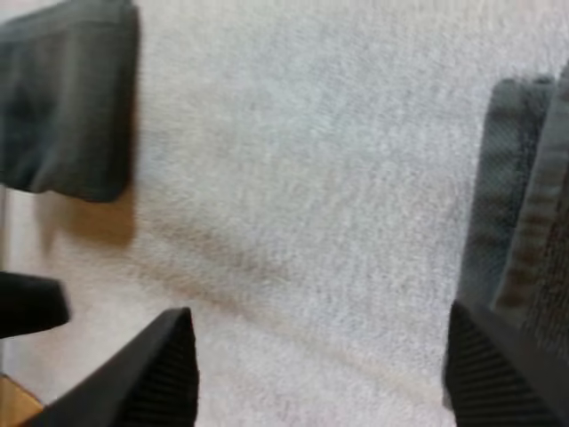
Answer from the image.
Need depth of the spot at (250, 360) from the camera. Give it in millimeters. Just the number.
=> 334
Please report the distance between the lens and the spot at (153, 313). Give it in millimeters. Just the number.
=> 394
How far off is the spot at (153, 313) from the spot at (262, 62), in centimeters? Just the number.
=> 19.4
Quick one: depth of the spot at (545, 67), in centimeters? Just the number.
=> 22.6
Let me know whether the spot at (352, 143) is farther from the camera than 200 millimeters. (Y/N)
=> Y
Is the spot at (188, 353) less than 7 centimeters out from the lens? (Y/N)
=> N
